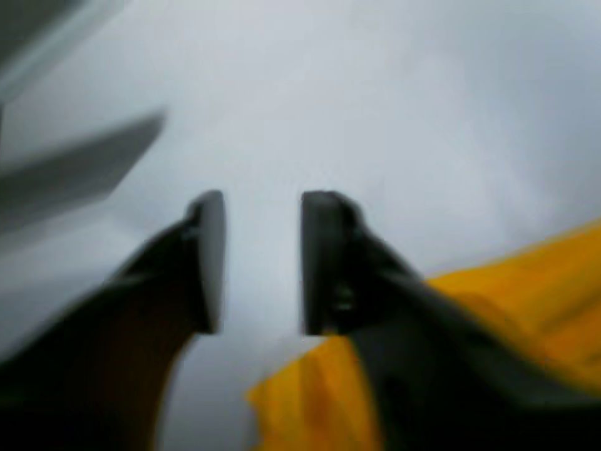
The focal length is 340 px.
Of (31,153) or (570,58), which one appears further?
(31,153)

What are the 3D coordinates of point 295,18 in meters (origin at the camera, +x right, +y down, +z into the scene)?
(-0.006, -0.220, 0.364)

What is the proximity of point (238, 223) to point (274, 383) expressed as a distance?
5.78 inches

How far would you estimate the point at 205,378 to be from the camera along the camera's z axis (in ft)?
0.998

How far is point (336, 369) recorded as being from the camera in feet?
0.879

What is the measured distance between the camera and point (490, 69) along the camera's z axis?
27.9 cm

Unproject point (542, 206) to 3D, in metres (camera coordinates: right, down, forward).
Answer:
(0.164, -0.013, 0.246)

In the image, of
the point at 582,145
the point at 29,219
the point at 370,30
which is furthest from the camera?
the point at 29,219

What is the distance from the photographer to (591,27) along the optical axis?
25.9 centimetres

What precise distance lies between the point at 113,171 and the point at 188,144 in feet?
0.376

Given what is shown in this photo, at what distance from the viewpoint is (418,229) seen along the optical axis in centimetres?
27.1

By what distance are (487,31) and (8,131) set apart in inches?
26.79

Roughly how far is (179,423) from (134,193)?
252 millimetres

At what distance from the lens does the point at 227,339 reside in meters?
0.306

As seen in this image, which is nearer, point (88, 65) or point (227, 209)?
point (227, 209)

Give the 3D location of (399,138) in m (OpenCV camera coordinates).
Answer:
(0.082, -0.072, 0.293)

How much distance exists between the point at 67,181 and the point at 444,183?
456 millimetres

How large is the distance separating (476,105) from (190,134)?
0.928ft

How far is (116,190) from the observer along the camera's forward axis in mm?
400

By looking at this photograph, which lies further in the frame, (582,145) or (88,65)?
(88,65)

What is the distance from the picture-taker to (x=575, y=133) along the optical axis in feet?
0.816

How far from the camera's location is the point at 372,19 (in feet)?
1.076

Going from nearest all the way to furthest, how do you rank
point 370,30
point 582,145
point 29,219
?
point 582,145 < point 370,30 < point 29,219
